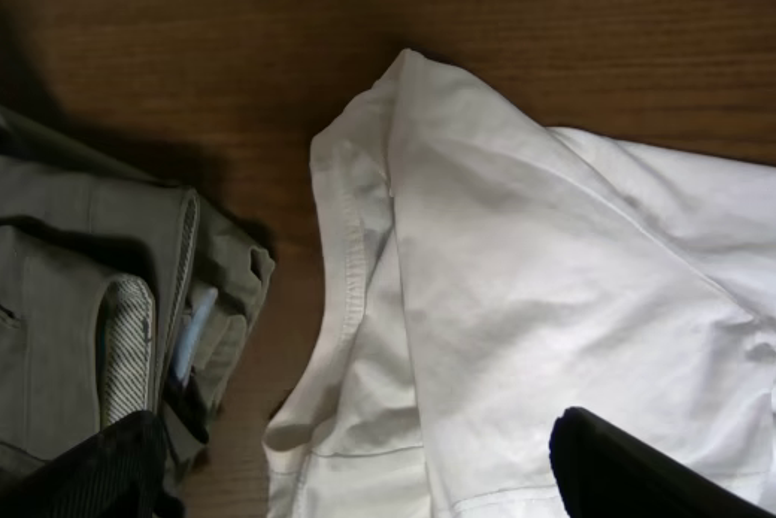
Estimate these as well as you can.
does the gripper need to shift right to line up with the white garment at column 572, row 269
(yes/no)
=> yes
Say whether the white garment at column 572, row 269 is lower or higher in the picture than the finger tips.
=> higher
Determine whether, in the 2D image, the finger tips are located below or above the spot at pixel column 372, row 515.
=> above
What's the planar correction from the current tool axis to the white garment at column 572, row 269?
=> right by 4.4 inches; down by 1.6 inches
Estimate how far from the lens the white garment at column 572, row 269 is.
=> 9.9 inches
